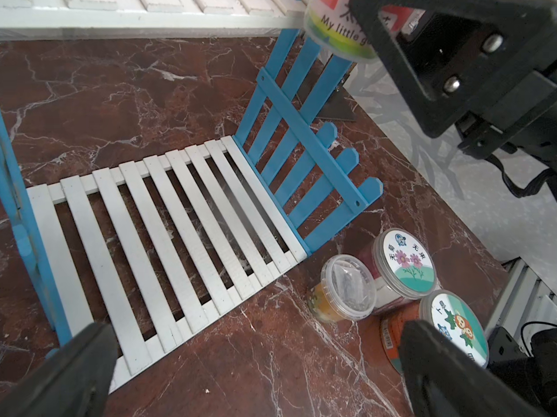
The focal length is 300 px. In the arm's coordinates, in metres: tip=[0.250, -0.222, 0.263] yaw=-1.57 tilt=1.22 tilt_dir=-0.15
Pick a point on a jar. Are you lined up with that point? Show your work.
Jar: pixel (396, 259)
Where the gripper would land if lowered straight down: (154, 408)
Error right in the image ~ 0.252 m
Error up in the image ~ 0.141 m
Image right, in the arm's axes = (cos(yaw), sin(yaw)) = (cos(-1.57), sin(-1.57)) = (0.001, -1.000)
Image up, in the arm's axes = (-sin(yaw), cos(yaw)) = (1.000, 0.001)
Move = error right * image right + error up * image up = 0.252 * (0.001, -1.000) + 0.141 * (1.000, 0.001) = (0.141, -0.252) m
Target = tip + move = (0.250, -0.222) + (0.141, -0.252) = (0.391, -0.474) m
Length of the move = sqrt(0.141**2 + (-0.252)**2) = 0.289 m
Lined up (within 0.02 m)? 0.289 >= 0.02, so no
